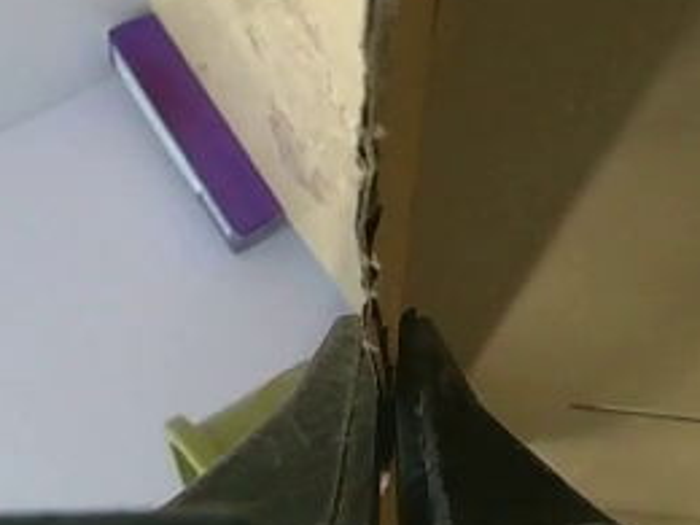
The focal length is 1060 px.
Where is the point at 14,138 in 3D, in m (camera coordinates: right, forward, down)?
(-0.260, 0.832, -0.097)

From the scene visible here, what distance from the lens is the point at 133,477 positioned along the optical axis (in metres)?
0.75

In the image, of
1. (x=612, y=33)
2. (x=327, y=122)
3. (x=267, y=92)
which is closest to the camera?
(x=612, y=33)

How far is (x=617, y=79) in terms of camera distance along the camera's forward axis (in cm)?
16.4

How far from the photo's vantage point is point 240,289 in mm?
810

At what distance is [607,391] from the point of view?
257 mm

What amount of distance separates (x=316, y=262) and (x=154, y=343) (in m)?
0.13

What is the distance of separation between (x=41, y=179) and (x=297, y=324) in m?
0.23

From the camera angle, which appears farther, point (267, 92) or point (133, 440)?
point (133, 440)

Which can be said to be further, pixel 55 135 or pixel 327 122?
pixel 55 135

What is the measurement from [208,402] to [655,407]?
1.780 feet

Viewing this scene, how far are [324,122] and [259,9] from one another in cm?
7.5

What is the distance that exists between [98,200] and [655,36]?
707mm

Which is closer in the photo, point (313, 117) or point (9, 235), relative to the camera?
point (313, 117)

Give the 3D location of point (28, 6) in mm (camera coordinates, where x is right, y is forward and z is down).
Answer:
(-220, 729, -176)

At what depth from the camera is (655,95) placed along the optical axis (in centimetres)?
16.8

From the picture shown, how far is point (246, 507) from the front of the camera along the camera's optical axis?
83 mm

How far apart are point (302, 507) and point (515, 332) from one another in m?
0.15

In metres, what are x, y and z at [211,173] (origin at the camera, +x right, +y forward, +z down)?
(-0.101, 0.782, -0.066)

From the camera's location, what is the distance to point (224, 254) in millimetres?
819

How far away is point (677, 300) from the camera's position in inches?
8.78

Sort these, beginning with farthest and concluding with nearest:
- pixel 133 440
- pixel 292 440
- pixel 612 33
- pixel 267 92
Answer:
pixel 133 440, pixel 267 92, pixel 612 33, pixel 292 440

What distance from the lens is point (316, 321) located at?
2.649 ft
